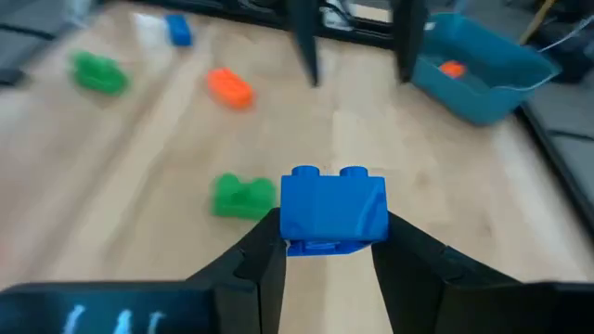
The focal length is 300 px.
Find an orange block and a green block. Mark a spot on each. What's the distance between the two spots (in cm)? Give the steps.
Orange block: at (229, 88), depth: about 39.1 cm
Green block: at (242, 199), depth: about 28.3 cm
Gap across the image: about 13.9 cm
Depth gap = 39.1 - 28.3 = 10.8 cm
Straight-line distance = sqrt(gap across the image^2 + depth gap^2) = sqrt(13.9^2 + 10.8^2) = 17.6 cm
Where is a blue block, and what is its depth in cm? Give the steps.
Position in the image: (332, 205)
Edge pixels: (280, 211), (387, 211)
Apparent size = 387 - 280 = 107 px
Physical size: about 2.9 cm
Distance = focal length * physical size / apparent size = 300 * 2.9 / 107 = 8.1 cm
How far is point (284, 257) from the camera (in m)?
0.091
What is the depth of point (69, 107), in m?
0.358
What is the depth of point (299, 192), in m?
0.084
